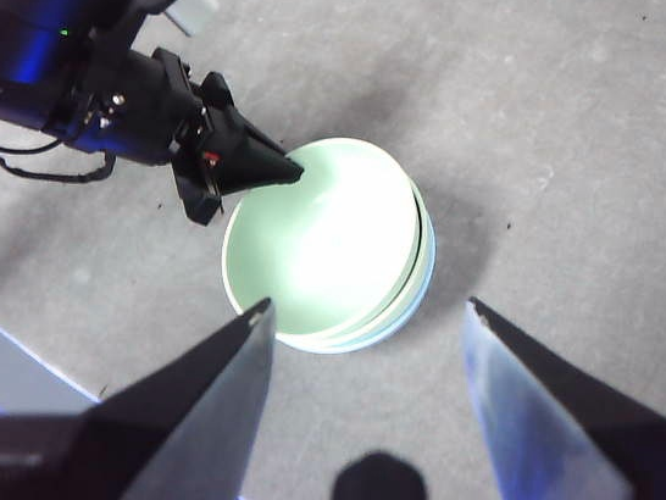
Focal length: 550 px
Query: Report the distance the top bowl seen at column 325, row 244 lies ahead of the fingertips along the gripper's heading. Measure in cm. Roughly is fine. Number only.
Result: 24
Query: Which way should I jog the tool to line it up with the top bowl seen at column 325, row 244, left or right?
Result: left
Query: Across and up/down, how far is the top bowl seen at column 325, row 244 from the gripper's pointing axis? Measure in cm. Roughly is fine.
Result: left 3 / down 10
